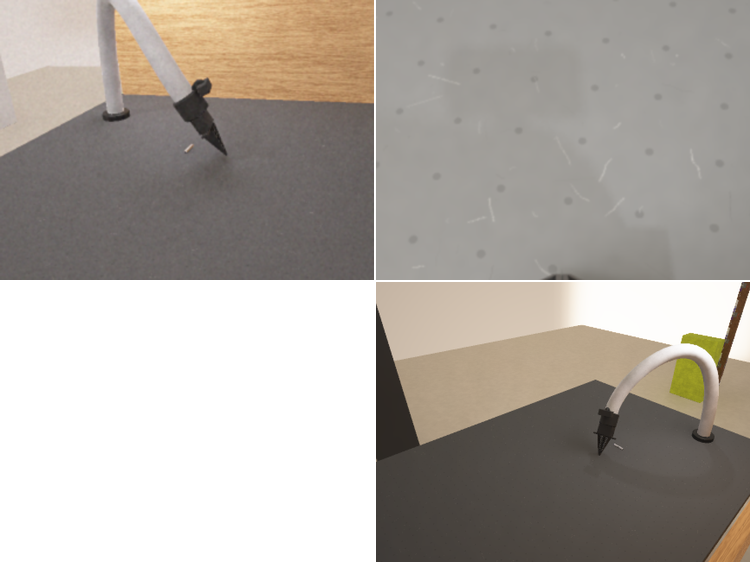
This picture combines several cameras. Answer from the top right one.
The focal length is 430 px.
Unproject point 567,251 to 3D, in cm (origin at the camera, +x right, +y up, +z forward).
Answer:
(0.2, -4.3, 16.4)

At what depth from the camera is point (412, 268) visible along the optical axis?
0.535ft

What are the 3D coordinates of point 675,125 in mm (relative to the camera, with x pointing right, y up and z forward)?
(49, 6, 192)

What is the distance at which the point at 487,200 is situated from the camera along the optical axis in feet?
0.58

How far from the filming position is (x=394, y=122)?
7.87 inches

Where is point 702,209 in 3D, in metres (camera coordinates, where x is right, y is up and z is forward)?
(0.055, -0.028, 0.171)

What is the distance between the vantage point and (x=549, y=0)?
0.23 meters

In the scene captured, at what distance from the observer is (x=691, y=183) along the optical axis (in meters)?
0.18

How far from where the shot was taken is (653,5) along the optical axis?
23.0cm

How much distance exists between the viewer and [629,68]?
20.9 cm

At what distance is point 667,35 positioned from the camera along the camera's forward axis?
0.718ft

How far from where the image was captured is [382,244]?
0.553ft
